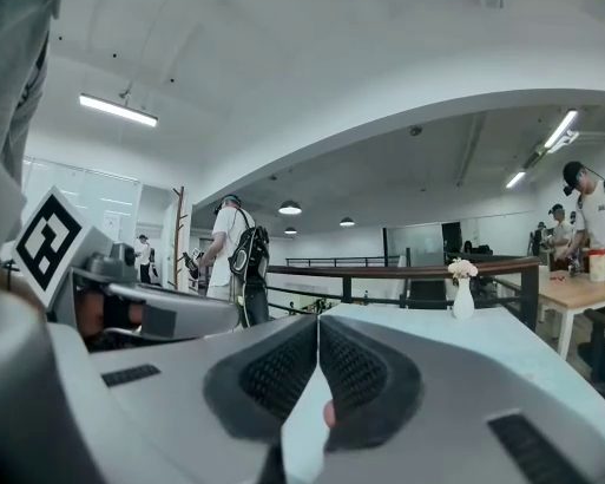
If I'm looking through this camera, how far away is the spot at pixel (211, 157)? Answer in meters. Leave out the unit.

3.1

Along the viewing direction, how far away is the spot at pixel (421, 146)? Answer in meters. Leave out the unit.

3.1

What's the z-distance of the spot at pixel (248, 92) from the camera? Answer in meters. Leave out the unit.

2.3

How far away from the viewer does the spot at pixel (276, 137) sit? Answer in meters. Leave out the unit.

1.9

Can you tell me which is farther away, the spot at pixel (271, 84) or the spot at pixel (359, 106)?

spot at pixel (271, 84)

